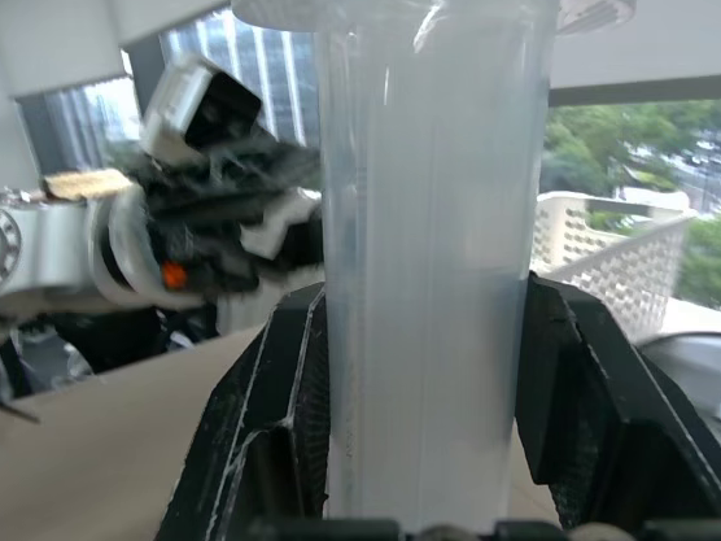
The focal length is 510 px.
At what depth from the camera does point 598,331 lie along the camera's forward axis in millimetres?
68

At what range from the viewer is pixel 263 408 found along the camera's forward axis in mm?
62

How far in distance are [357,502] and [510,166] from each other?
63 mm

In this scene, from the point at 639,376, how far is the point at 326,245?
47 mm

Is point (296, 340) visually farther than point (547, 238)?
No

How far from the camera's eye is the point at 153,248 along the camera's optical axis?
0.242 m

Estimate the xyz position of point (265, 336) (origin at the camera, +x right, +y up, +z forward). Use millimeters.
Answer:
(-14, -10, 74)

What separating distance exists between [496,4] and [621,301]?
0.468 m

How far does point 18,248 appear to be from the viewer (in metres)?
0.251

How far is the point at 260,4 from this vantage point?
77 mm

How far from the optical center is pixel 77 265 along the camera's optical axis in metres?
0.255

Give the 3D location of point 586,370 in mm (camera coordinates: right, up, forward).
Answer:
(29, -13, 65)

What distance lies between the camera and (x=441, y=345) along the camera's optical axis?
8.0 centimetres

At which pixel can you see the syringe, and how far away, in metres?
[424,245], 0.075 metres

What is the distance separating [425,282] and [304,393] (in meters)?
0.025

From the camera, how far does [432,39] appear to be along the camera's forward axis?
68 mm

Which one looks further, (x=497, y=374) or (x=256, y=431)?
(x=497, y=374)
